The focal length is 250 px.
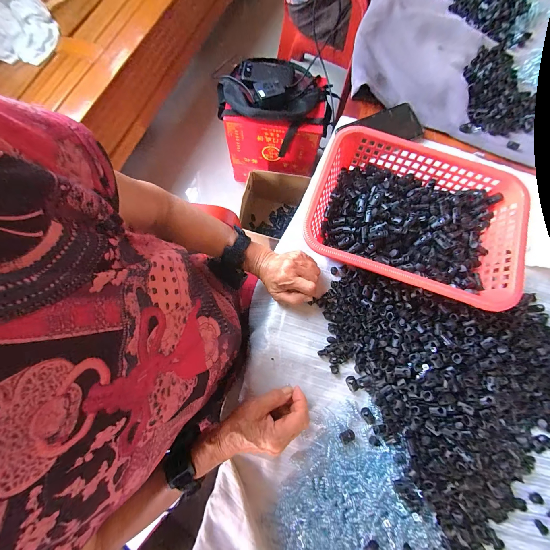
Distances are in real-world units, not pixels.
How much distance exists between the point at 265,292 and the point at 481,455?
0.38 m

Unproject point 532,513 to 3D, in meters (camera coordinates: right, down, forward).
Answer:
(0.346, 0.321, 0.340)

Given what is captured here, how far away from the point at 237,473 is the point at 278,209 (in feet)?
2.59

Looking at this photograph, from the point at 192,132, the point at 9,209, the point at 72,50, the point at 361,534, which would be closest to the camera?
the point at 9,209

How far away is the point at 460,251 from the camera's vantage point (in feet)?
1.23

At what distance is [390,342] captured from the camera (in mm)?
372

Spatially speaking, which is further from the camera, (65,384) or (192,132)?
(192,132)

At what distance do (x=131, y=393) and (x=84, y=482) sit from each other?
0.193 feet

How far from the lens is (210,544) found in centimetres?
33.2

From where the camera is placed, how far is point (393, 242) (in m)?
0.38

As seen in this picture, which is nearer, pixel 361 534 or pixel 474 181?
pixel 361 534

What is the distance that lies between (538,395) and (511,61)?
63.9cm

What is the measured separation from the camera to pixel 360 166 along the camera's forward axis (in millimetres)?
438

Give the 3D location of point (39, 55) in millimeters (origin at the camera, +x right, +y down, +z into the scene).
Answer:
(-647, -603, 694)

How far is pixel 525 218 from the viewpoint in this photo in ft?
1.16

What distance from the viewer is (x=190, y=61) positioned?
91.2 centimetres

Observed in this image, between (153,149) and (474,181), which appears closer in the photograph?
(474,181)

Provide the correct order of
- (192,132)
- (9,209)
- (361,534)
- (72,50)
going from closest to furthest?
1. (9,209)
2. (361,534)
3. (72,50)
4. (192,132)

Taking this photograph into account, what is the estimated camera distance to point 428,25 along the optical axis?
1.731 ft

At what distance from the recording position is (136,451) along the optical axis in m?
0.22

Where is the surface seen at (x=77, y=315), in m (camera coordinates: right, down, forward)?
(-0.130, 0.027, 0.167)

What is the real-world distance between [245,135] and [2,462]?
82.1 centimetres

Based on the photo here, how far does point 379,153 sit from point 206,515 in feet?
1.94
